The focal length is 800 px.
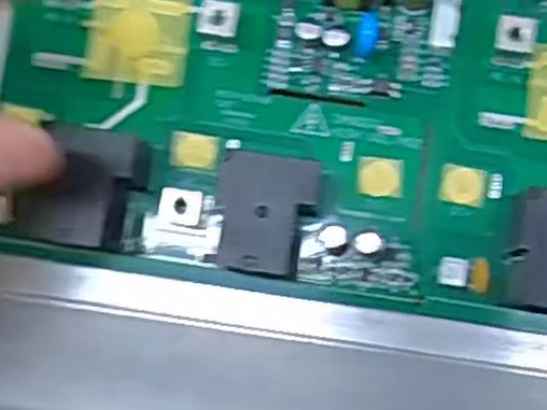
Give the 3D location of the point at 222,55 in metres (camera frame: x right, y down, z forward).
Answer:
(-0.014, -0.043, 0.240)

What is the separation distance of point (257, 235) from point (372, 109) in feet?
0.17

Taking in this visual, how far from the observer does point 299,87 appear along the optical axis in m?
0.24

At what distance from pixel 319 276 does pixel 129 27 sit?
0.09 m

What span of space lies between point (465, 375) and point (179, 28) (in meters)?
0.13

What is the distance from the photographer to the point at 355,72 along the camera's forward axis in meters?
0.23

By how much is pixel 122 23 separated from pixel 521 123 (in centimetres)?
12.0

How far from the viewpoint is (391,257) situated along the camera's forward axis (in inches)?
8.92

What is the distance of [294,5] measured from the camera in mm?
239

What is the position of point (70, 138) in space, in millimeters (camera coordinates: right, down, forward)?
(-53, -17, 221)

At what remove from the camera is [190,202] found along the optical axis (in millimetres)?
226

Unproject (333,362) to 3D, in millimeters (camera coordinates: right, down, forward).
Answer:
(16, 42, 212)

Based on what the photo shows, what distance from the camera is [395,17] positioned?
23.4 cm

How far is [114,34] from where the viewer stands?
24.4 centimetres

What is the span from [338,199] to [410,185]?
2.1 centimetres

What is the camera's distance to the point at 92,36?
0.805ft

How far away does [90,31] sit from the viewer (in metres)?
0.24

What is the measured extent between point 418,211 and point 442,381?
1.93 inches
